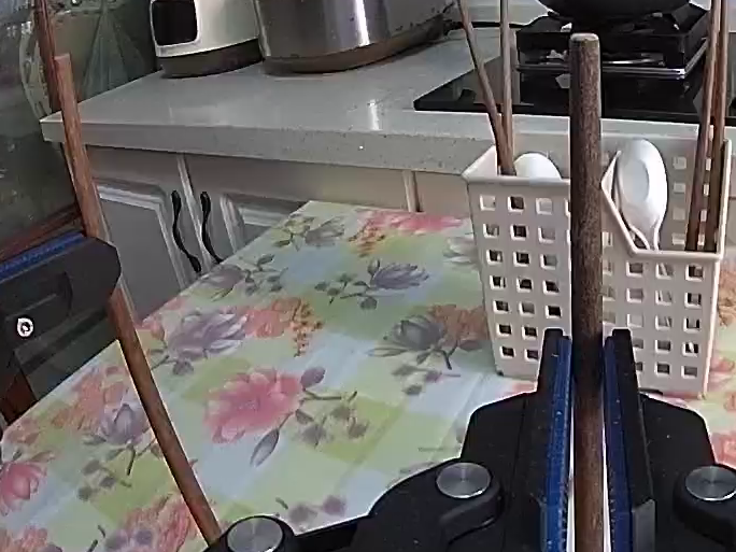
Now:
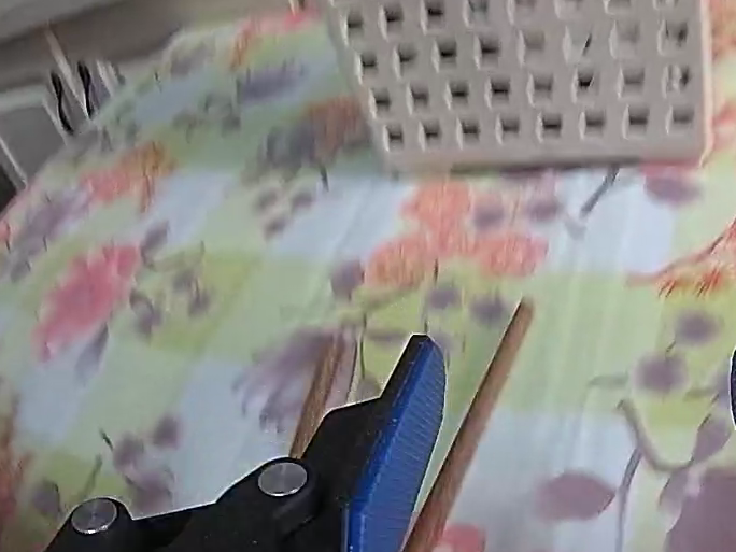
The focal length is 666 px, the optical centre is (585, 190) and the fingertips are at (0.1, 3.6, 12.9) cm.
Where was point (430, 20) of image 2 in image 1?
[548, 292]
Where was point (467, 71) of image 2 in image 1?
[563, 324]
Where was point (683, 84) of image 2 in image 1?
[694, 352]
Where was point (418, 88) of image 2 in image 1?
[530, 327]
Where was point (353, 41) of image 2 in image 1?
[494, 289]
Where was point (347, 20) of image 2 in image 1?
[492, 276]
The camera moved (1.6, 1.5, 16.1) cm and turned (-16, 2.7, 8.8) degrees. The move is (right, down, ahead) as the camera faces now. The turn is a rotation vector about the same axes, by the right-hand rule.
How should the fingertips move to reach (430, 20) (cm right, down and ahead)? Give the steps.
In image 1: (548, 292)
Lens distortion: too large to triangulate
Depth by eye ≈ 23.4 cm
Right of the camera ≈ -5.7 cm
Down from the camera ≈ -6.2 cm
Offset = (right, down, depth) − fingertips = (-5.7, -6.2, 23.4) − (0.1, 3.6, 12.9) = (-5.8, -9.8, 10.5) cm
Would the fingertips close on that exact spot? no
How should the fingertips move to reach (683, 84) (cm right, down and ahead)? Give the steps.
In image 1: (694, 352)
Lens distortion: too large to triangulate
Depth by eye ≈ 24.0 cm
Right of the camera = (x − centre x) × depth ÷ focal length = (683 − 585) × 24.0 ÷ 666 = 3.5 cm
Down from the camera = (y − centre y) × depth ÷ focal length = (84 − 190) × 24.0 ÷ 666 = -3.8 cm
Offset = (right, down, depth) − fingertips = (3.5, -3.8, 24.0) − (0.1, 3.6, 12.9) = (3.4, -7.4, 11.1) cm
Would the fingertips close on that exact spot? no
